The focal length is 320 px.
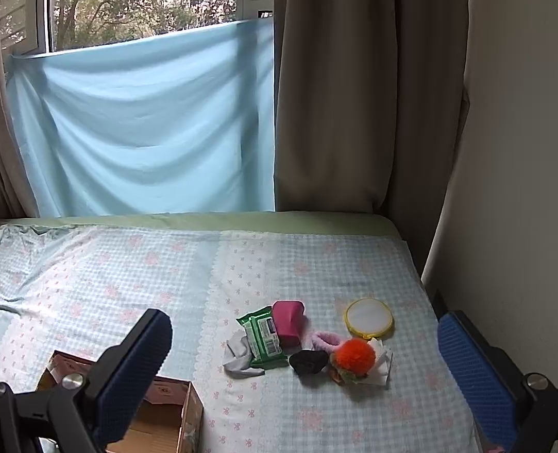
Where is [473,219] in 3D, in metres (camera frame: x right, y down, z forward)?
(0.539, -0.020, 0.761)

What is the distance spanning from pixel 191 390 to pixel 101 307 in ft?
1.344

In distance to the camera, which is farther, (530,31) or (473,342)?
(530,31)

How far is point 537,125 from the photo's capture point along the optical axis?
0.464 m

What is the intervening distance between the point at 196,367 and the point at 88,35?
1.238 m

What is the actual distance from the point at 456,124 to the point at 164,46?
1.007m

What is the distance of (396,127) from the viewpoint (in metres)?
0.880

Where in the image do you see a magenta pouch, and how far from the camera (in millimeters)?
(289, 321), 638 millimeters

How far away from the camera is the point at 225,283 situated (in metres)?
0.790

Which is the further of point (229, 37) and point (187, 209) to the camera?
point (187, 209)

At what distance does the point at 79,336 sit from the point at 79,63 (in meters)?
1.012

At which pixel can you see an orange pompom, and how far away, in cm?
(354,356), 52.3 cm

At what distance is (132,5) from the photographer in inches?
34.06

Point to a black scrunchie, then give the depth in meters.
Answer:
(308,362), 0.558 meters

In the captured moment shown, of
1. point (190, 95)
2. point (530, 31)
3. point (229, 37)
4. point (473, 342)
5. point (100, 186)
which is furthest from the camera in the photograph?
point (100, 186)

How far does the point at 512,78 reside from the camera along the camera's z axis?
20.47 inches

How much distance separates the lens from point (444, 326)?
0.348 ft

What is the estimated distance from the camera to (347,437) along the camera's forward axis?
45.5 centimetres

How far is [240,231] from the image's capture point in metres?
0.958

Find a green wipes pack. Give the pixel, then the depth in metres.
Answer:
(263, 336), 0.607 metres

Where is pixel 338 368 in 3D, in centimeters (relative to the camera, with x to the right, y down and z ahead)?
(10.6, 26.4, 53.6)

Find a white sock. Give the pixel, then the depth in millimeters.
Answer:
[240,356], 603 millimeters

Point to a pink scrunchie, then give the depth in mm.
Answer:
[327, 340], 594 mm
